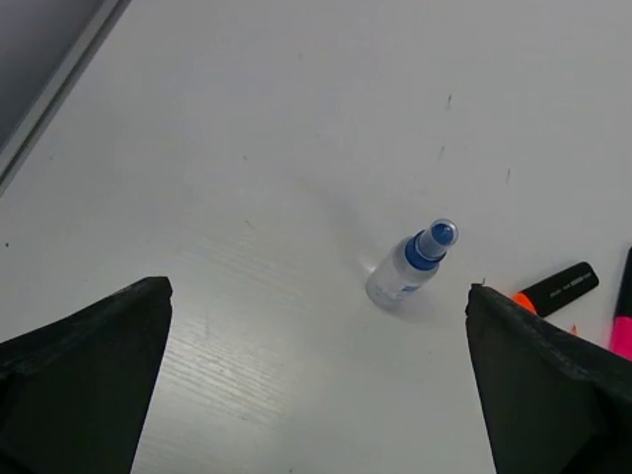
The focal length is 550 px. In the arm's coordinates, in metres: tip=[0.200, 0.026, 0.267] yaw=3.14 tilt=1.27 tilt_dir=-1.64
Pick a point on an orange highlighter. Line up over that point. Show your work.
Orange highlighter: at (561, 289)
Spot straight below the gripper: (256, 391)
Error right in the image ≈ 0.240 m
Error up in the image ≈ 0.082 m
Image right, in the arm's axes = (cos(yaw), sin(yaw)) = (cos(3.14), sin(3.14)) = (-1.000, 0.002)
Image up, in the arm's axes = (-sin(yaw), cos(yaw)) = (-0.002, -1.000)
Move = error right × image right + error up × image up = 0.240 × (-1.000, 0.002) + 0.082 × (-0.002, -1.000) = (-0.240, -0.082) m
New position = tip + move = (0.200, 0.026) + (-0.240, -0.082) = (-0.040, -0.056) m
Length of the move = √((-0.240)² + (-0.082)²) = 0.254 m
Lined up before the move (within 0.02 m)? 0.254 ≥ 0.02, so no
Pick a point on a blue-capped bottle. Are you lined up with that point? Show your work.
Blue-capped bottle: at (413, 262)
Spot straight below the gripper: (256, 391)
Error right in the image ≈ 0.086 m
Error up in the image ≈ 0.069 m
Image right, in the arm's axes = (cos(yaw), sin(yaw)) = (cos(3.14), sin(3.14)) = (-1.000, 0.002)
Image up, in the arm's axes = (-sin(yaw), cos(yaw)) = (-0.002, -1.000)
Move = error right × image right + error up × image up = 0.086 × (-1.000, 0.002) + 0.069 × (-0.002, -1.000) = (-0.086, -0.069) m
New position = tip + move = (0.200, 0.026) + (-0.086, -0.069) = (0.114, -0.043) m
Length of the move = √((-0.086)² + (-0.069)²) = 0.110 m
Lined up (within 0.02 m)? 0.110 ≥ 0.02, so no
